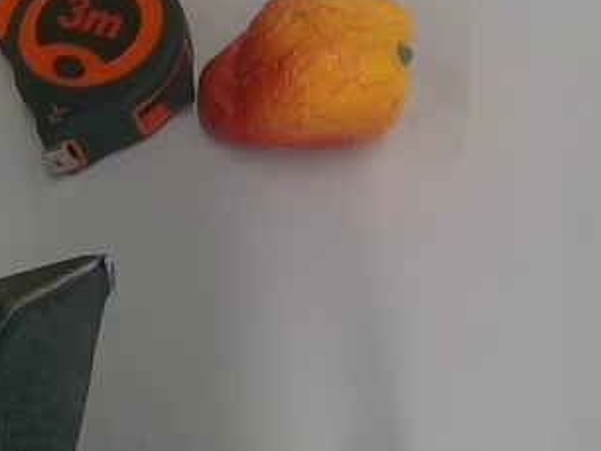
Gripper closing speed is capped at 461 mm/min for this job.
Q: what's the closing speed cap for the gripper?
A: 461 mm/min
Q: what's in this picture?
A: A close view of a pale surface with a red and yellow mango-like fruit, a dark tape measure with orange trim, and a dark angular object at the left edge.
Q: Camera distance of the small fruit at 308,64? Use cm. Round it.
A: Around 22 centimetres.
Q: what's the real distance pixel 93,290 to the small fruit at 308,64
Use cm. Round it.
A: Approximately 14 centimetres.
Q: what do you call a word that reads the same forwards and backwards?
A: It's called a palindrome.
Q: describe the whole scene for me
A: The scene is a plain, light grey-white surface, mostly empty in the middle and on the right. Along the top are a dark tape measure with orange details and a wrinkled red-to-yellow fruit shape. A dark, textured, angular object pokes in from the lower left.
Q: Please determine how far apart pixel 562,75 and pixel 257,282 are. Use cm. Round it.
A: 12 centimetres or so.
